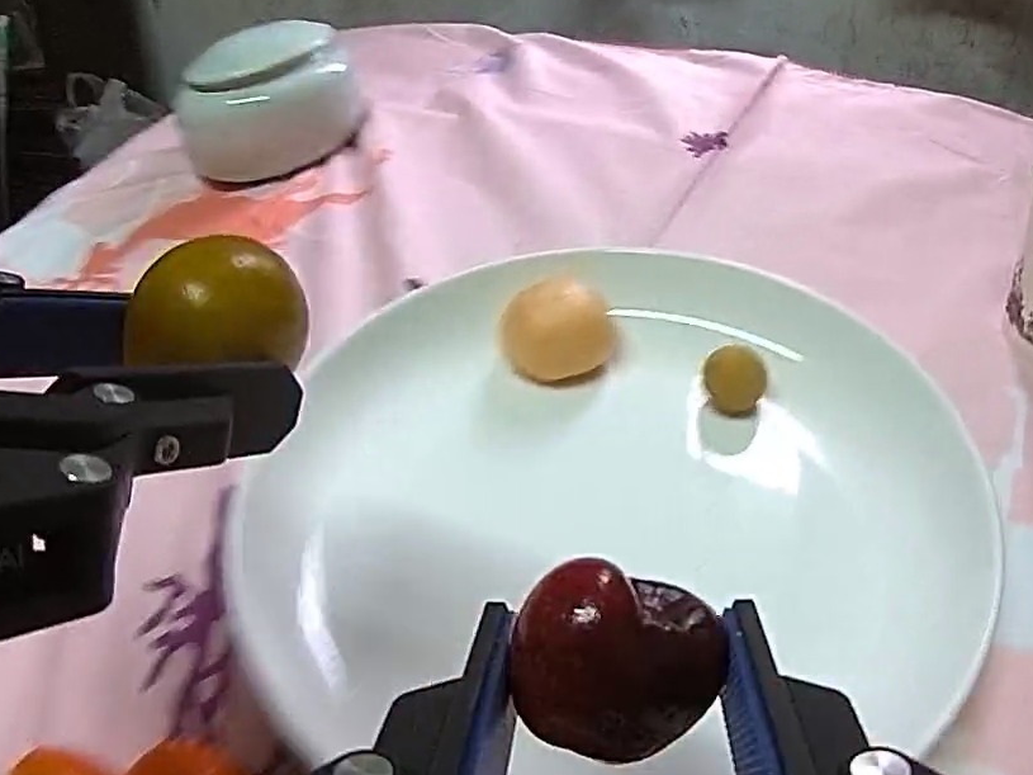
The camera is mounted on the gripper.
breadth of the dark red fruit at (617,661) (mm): 30
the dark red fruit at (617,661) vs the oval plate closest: dark red fruit
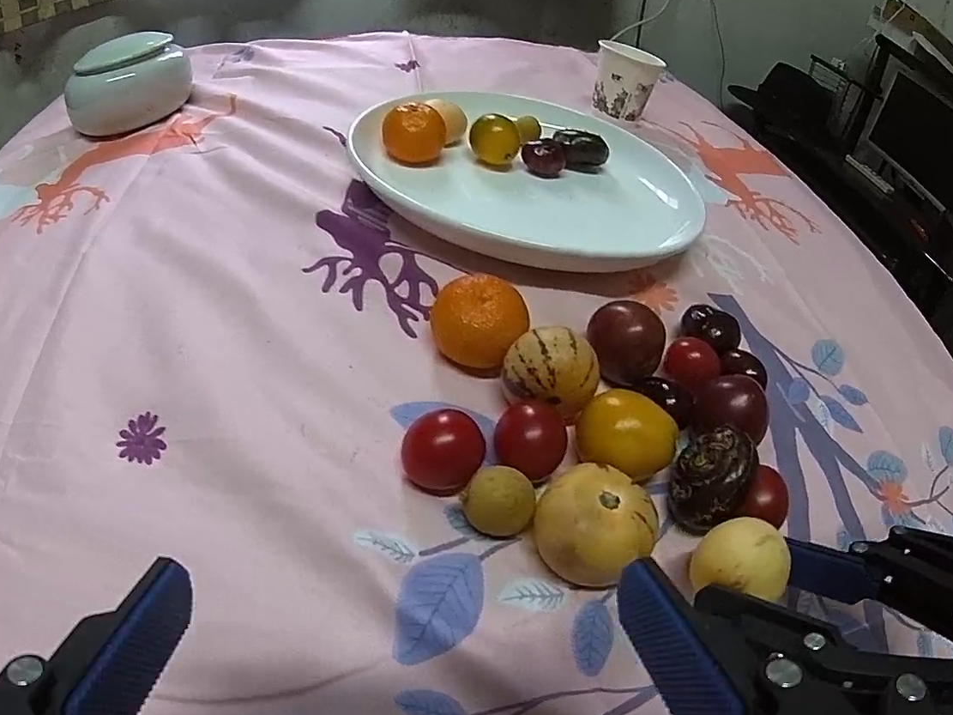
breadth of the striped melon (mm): 40
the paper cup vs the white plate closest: white plate
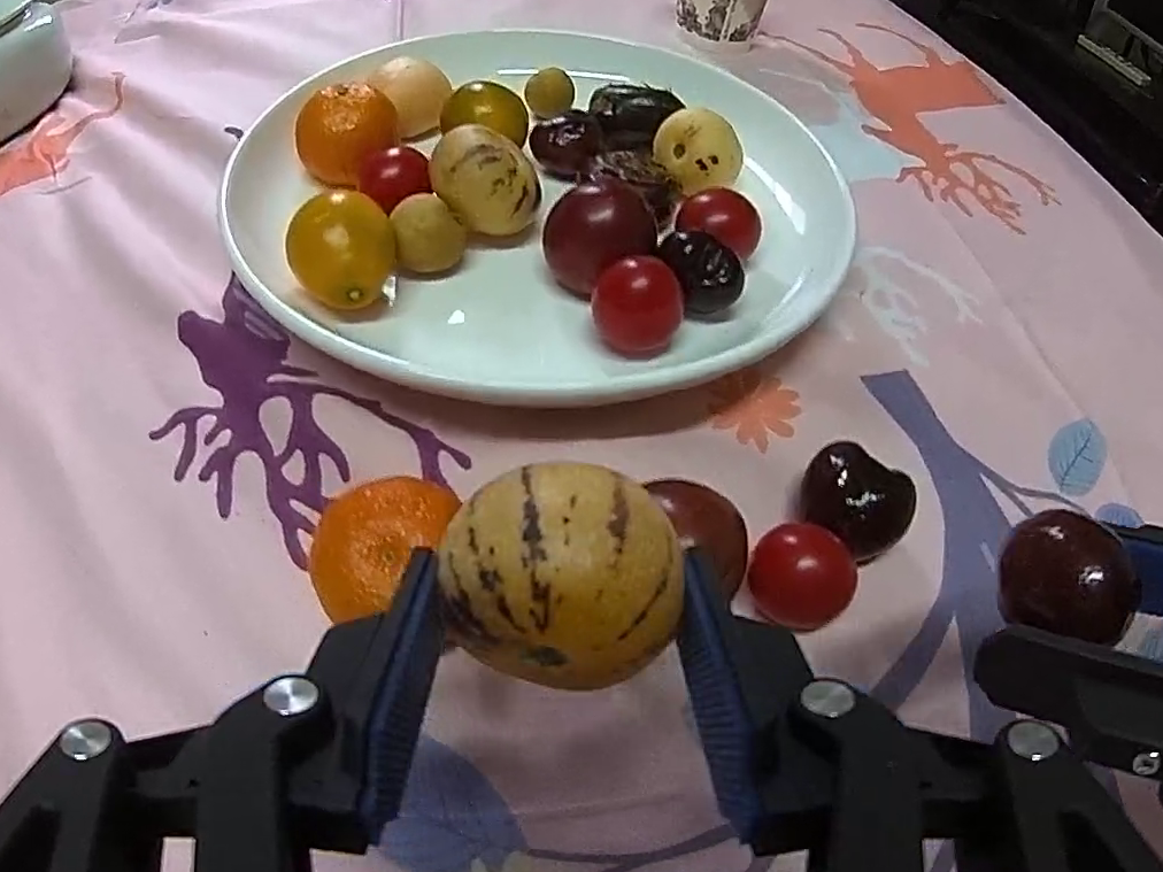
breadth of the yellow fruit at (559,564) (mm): 38
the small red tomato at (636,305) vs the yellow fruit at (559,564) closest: yellow fruit
